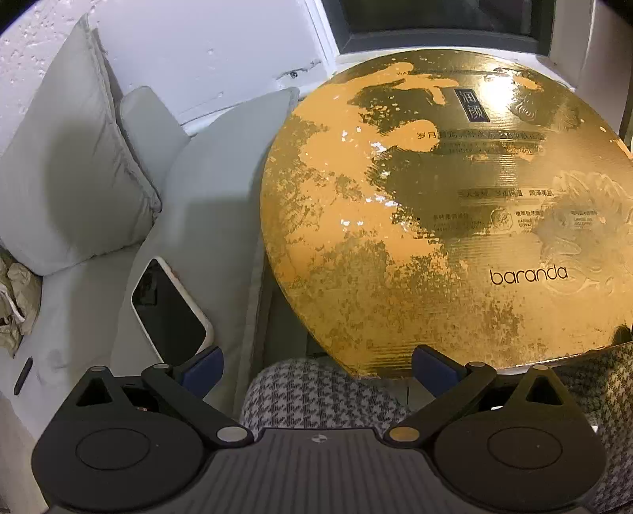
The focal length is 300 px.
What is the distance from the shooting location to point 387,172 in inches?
7.25

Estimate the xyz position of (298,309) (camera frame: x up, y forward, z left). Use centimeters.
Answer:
(-1.9, 17.3, 1.3)

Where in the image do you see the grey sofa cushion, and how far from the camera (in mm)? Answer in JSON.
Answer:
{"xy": [213, 198], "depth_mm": 352}

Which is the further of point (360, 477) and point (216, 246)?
point (216, 246)

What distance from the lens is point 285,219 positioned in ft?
0.64

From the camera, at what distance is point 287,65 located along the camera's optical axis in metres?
0.41

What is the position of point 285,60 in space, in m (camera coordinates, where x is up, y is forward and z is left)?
(0.373, 0.401, 0.061)

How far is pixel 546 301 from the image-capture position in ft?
0.43

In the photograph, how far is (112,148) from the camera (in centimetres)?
34.5

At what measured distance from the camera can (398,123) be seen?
19.6cm

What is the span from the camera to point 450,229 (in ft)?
0.53

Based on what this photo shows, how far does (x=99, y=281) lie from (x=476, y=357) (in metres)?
0.64

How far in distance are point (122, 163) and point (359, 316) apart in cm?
44.6

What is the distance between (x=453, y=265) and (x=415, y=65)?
203 mm

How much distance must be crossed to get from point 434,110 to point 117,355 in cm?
47.9

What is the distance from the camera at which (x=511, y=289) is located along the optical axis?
0.460ft

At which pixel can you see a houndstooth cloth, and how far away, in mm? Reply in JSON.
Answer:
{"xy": [316, 392], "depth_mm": 231}

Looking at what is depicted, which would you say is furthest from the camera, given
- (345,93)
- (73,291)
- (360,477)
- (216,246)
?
(73,291)

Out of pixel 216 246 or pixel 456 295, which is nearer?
pixel 456 295

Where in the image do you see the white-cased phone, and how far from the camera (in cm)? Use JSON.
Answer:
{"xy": [170, 312], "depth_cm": 29.7}

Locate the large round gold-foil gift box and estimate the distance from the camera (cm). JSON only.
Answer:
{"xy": [454, 206], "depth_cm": 16.4}
